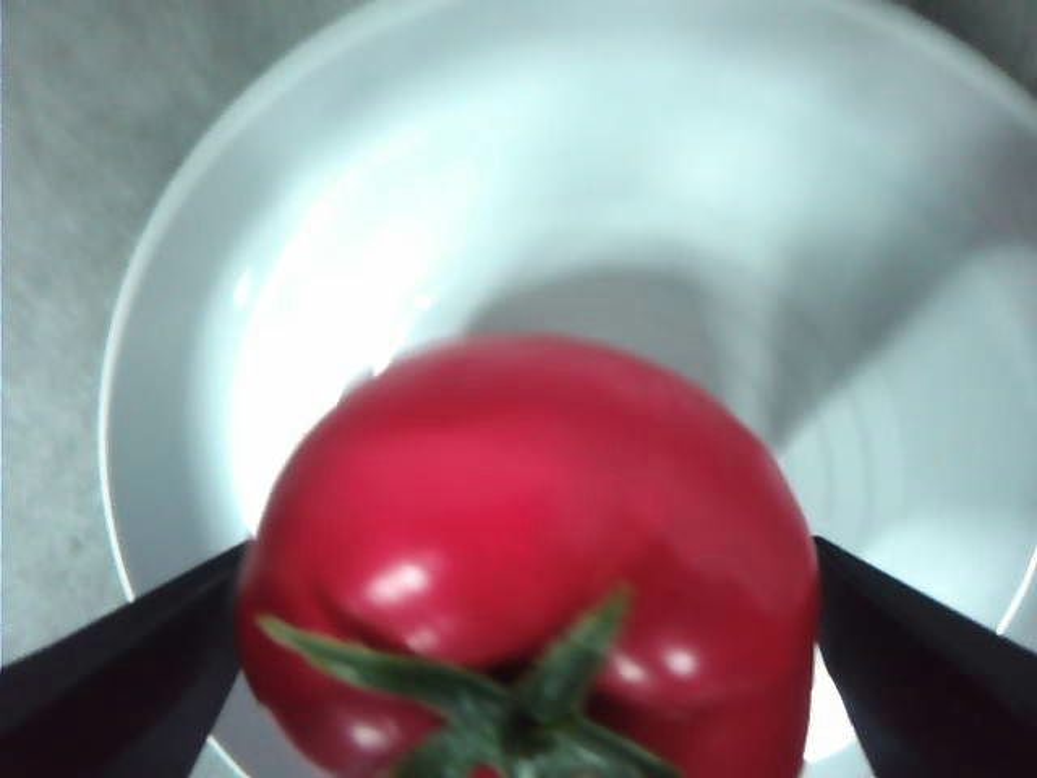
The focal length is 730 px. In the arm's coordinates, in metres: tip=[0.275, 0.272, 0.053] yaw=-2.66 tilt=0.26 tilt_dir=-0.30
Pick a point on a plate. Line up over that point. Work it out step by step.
Plate: at (535, 161)
Spot straight below the gripper: (537, 562)
Offset right in the picture ≈ -0.004 m
Offset up in the picture ≈ 0.068 m
Picture right, in the arm's axes = (cos(yaw), sin(yaw)) = (cos(-2.66), sin(-2.66)) = (-0.886, -0.463)
Picture up, in the arm's axes = (-sin(yaw), cos(yaw)) = (0.463, -0.886)
Move = offset right × picture right + offset up × picture up = -0.004 × (-0.886, -0.463) + 0.068 × (0.463, -0.886) = (0.035, -0.058) m
New position = tip + move = (0.275, 0.272) + (0.035, -0.058) = (0.310, 0.214) m
Distance to move = √(0.035² + (-0.058)²) = 0.068 m
Lined up before the move (within 0.02 m)? 0.068 ≥ 0.02, so no
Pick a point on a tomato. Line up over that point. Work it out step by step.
Tomato: at (519, 485)
Spot straight below the gripper: (537, 562)
Offset right in the picture ≈ 0.004 m
Offset up in the picture ≈ 0.027 m
Picture right, in the arm's axes = (cos(yaw), sin(yaw)) = (cos(-2.66), sin(-2.66)) = (-0.886, -0.463)
Picture up, in the arm's axes = (-sin(yaw), cos(yaw)) = (0.463, -0.886)
Move = offset right × picture right + offset up × picture up = 0.004 × (-0.886, -0.463) + 0.027 × (0.463, -0.886) = (0.009, -0.026) m
New position = tip + move = (0.275, 0.272) + (0.009, -0.026) = (0.284, 0.246) m
Distance to move = √(0.009² + (-0.026)²) = 0.028 m
Lined up before the move (within 0.02 m)? 0.028 ≥ 0.02, so no
